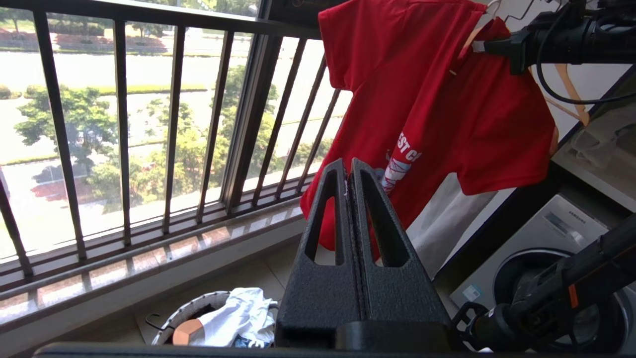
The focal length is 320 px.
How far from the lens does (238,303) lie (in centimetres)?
102.1

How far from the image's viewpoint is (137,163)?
93.0cm

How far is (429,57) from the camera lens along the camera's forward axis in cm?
60.8

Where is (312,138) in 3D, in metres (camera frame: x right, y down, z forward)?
(-0.023, -0.192, 1.437)

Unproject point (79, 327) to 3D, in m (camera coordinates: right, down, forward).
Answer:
(-0.758, 0.461, 1.025)

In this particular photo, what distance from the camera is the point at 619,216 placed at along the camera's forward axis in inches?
47.41

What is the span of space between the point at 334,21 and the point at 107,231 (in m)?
0.922

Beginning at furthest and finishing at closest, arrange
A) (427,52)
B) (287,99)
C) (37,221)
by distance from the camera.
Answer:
(287,99)
(37,221)
(427,52)

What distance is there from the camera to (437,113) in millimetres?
631

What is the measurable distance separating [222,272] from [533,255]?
1290 mm

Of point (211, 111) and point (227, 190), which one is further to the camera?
point (227, 190)

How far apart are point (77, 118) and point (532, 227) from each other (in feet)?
5.171

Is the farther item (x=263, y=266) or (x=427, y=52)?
(x=263, y=266)

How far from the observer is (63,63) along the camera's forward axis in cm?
65.3

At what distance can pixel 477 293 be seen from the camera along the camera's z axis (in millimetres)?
1559

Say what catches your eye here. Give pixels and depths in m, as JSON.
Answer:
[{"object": "garment", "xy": [437, 99], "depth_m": 0.613}, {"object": "washing machine", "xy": [546, 248], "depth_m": 1.291}]

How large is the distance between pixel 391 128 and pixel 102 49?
24.82 inches

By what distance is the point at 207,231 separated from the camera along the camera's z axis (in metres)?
1.243
